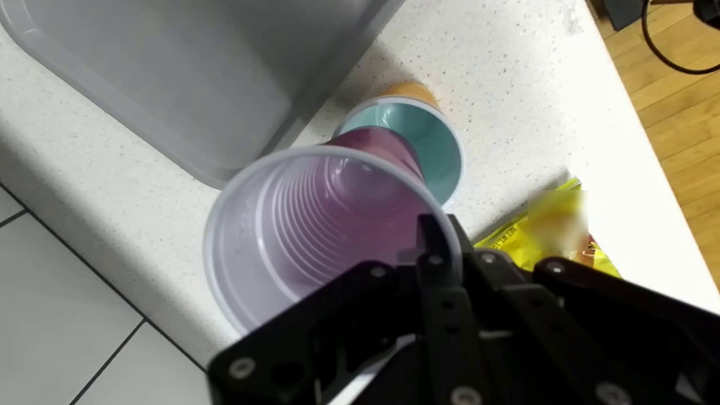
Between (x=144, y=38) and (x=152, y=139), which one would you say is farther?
(x=152, y=139)

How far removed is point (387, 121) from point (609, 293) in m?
0.28

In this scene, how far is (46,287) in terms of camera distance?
0.49 metres

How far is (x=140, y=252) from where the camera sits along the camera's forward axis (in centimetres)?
51.8

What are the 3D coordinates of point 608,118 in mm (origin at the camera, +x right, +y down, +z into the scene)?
(212, -72, 356)

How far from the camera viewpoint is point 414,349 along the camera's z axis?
9.2 centimetres

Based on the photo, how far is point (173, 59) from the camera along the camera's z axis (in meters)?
0.40

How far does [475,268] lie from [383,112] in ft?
0.83

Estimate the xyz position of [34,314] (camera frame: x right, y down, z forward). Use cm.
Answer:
(-37.0, 12.6, 46.5)

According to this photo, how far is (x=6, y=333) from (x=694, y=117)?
141.7 centimetres

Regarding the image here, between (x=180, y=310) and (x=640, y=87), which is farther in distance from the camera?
(x=640, y=87)

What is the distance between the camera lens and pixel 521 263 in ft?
1.34

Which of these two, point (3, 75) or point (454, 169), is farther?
point (3, 75)

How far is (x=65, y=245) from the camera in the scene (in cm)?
53.2

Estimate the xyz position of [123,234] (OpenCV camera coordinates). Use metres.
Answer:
(-0.295, 0.039, 0.509)

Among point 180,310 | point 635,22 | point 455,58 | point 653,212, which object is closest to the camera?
point 455,58

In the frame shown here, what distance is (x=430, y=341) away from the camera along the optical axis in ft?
0.28

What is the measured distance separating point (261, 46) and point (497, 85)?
21.3 cm

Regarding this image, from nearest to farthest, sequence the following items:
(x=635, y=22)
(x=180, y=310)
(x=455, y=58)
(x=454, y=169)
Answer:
(x=454, y=169)
(x=455, y=58)
(x=180, y=310)
(x=635, y=22)

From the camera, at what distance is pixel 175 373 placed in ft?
1.88

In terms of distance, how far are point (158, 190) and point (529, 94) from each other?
1.318 ft

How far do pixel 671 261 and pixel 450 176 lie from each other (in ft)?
0.91

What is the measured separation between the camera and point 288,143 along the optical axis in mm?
412
